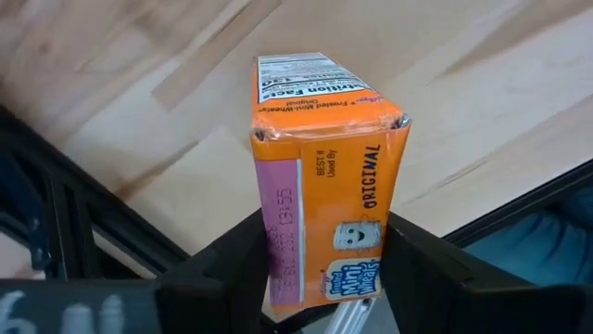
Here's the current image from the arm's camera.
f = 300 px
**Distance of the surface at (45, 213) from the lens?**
Approximately 7.3 inches.

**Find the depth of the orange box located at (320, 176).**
That's 3.1 inches.

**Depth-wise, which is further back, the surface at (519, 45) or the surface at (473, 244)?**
The surface at (473, 244) is further away.

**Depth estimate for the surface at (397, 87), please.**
The camera is 7.7 inches from the surface at (397, 87).

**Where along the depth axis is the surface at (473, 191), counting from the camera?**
Its depth is about 9.3 inches.

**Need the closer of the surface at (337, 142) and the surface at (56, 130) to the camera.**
That's the surface at (337, 142).

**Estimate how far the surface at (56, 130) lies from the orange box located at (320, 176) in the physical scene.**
Roughly 8.5 inches in a straight line.

